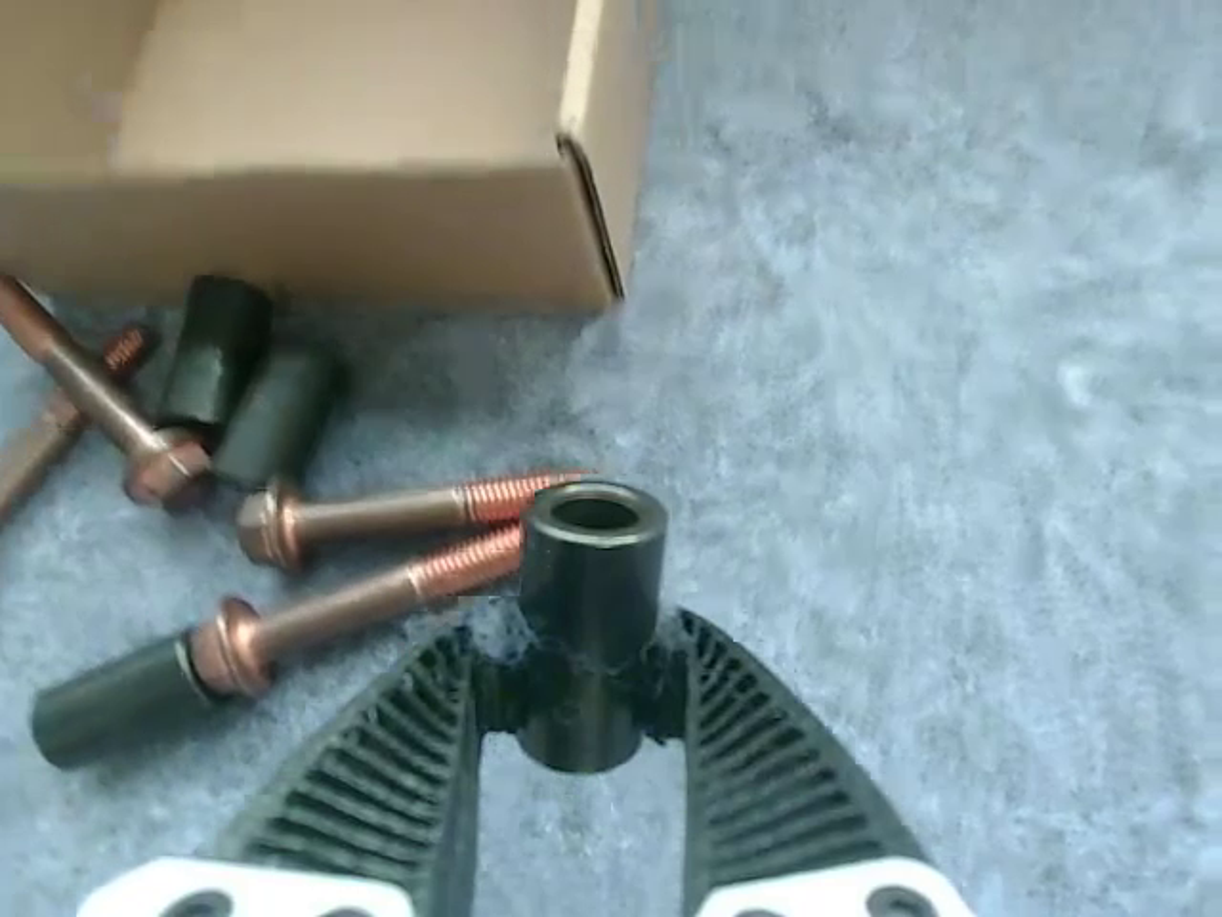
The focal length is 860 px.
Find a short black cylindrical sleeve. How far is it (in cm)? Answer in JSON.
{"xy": [594, 553], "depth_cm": 10.2}
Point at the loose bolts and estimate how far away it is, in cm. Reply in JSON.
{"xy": [382, 512], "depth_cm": 18.0}
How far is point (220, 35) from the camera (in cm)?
24.2
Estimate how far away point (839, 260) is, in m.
0.195
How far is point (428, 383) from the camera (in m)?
0.200
